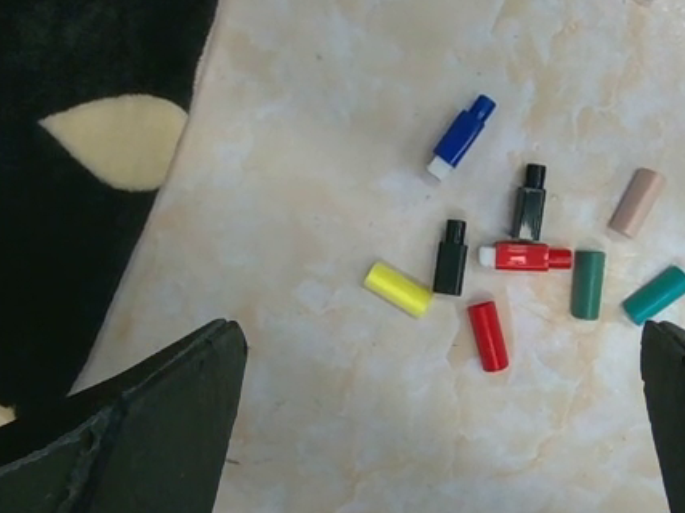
depth of pixel (89, 335)	33.1 cm.
range to pixel (334, 367)	32.6 cm.
sensor-to-pixel (69, 356) distance	32.3 cm.
pixel (408, 98) depth (from camera)	31.1 cm.
measured depth of pixel (299, 76)	32.0 cm.
